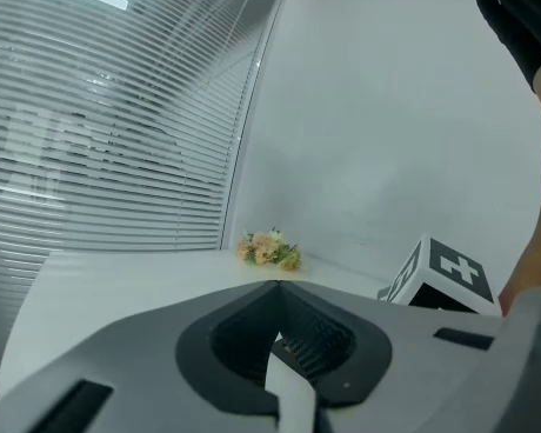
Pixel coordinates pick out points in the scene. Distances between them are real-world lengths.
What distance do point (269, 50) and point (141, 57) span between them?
2.000ft

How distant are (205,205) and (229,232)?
0.163m

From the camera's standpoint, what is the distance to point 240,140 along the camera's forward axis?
2.170ft

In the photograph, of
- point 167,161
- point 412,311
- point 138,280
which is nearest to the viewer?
point 412,311

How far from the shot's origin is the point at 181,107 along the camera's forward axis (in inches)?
18.07

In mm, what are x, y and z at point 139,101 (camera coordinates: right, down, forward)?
(-368, -300, 368)

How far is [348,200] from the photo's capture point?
629 millimetres

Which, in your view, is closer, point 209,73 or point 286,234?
point 209,73

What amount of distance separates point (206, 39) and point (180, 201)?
0.572 metres

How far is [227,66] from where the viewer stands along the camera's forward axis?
1.718 ft

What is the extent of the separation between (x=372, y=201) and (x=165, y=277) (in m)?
0.673

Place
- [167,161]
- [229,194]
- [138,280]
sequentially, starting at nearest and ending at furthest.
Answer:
[138,280] < [167,161] < [229,194]

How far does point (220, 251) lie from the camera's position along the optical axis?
674 mm

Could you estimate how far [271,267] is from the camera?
59.8 cm

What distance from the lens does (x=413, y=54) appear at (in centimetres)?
38.5

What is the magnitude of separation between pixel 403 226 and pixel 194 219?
0.726 meters

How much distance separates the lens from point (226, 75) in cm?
53.6

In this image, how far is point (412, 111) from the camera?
0.443 metres

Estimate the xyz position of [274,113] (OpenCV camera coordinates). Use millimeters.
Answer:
(14, -487, 754)

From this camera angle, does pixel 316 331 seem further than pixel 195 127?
No

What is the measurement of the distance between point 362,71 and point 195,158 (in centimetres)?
74.0

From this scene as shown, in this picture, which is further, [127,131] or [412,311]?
[127,131]

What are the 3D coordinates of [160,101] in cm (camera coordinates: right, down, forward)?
(-32.6, -32.0, 40.8)
